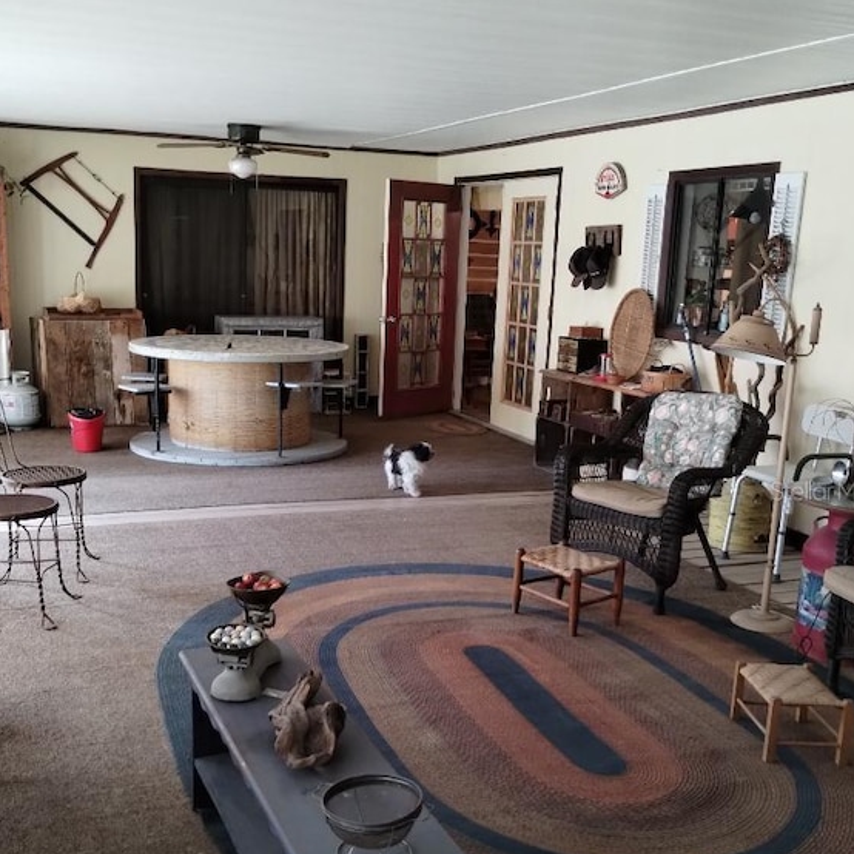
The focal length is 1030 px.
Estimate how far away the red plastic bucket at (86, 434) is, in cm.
746.9
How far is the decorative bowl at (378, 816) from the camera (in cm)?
207.2
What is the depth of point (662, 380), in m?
6.42
